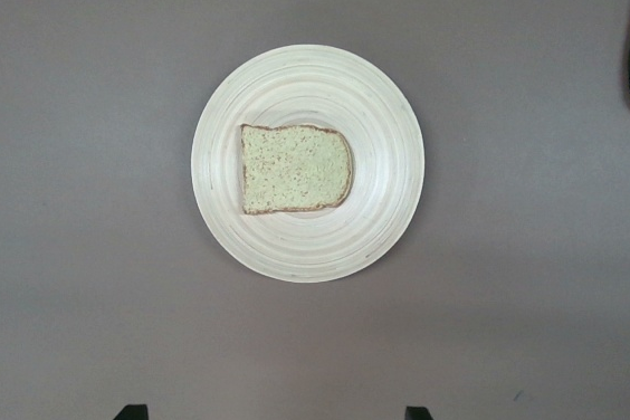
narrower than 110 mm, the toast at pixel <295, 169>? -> No
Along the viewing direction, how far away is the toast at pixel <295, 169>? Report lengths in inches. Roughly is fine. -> 22
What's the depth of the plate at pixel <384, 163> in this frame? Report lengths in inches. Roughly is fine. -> 22
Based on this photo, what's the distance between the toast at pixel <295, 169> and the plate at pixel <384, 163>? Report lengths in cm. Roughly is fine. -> 12
